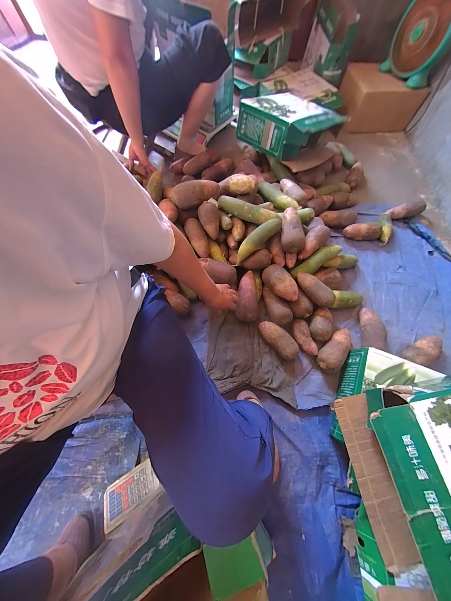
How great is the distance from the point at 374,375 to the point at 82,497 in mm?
875

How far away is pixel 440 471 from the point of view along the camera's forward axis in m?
0.36

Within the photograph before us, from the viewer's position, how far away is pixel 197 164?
943mm

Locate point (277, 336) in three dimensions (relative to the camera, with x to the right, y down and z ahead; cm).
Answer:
(17.3, 11.9, 66.9)

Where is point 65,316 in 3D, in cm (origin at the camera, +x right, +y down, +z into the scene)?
(-12.9, 1.3, 16.3)

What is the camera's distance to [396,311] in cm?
75.8

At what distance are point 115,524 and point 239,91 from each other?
1926 millimetres

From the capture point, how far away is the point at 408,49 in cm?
91.6

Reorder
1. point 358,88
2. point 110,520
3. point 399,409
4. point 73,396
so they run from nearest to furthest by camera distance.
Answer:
point 73,396, point 399,409, point 110,520, point 358,88

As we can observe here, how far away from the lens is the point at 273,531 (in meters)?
0.54

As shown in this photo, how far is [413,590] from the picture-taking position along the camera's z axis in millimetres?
396

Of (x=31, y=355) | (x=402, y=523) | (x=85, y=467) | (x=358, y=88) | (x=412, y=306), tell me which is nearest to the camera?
(x=31, y=355)

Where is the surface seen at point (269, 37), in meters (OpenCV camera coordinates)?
(0.218, -1.311, 1.008)

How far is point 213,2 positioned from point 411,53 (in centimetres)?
91.4

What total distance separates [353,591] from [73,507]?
737 millimetres

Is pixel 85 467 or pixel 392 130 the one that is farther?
pixel 392 130

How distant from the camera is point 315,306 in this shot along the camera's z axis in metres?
0.73

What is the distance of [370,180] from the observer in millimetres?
1049

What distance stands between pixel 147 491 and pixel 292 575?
408mm

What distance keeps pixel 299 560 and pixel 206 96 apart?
4.925 feet

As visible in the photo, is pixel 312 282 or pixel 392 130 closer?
pixel 312 282

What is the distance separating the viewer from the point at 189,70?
75.6cm
